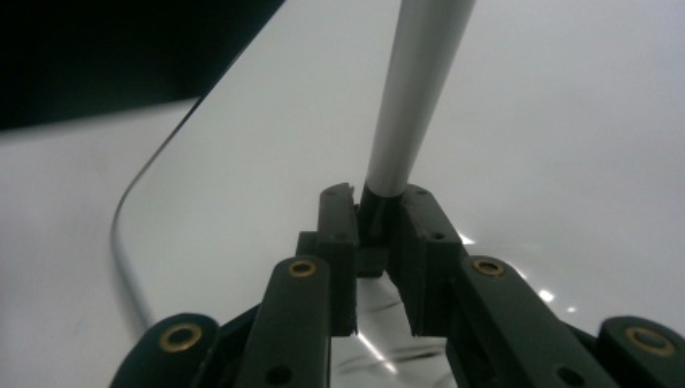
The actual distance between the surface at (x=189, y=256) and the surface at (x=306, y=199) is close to 65 mm.
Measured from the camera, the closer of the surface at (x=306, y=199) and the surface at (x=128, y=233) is the surface at (x=306, y=199).
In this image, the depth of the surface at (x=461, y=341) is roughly 71 mm.
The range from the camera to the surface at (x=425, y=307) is 77 mm.
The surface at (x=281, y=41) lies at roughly 199 mm from the camera.
